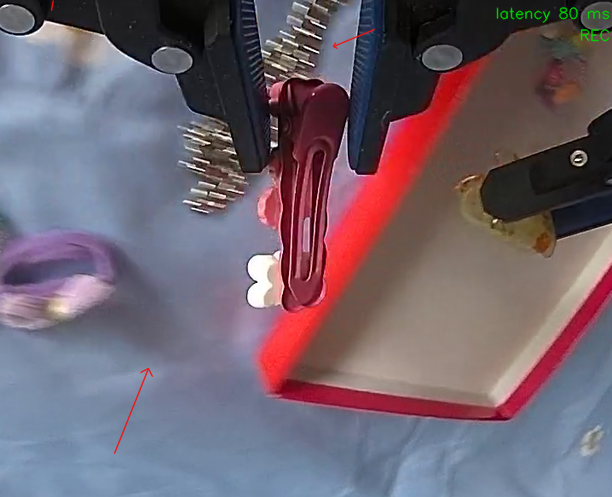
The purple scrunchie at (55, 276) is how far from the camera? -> 18 cm.
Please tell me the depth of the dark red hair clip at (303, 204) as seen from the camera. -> 13 cm.
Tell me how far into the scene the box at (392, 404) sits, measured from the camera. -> 29 cm.
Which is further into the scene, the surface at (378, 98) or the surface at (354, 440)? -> The surface at (354, 440).
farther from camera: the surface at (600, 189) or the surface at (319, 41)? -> The surface at (319, 41).
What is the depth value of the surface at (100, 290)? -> 18 cm.
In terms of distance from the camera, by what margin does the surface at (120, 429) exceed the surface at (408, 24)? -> 15 cm.
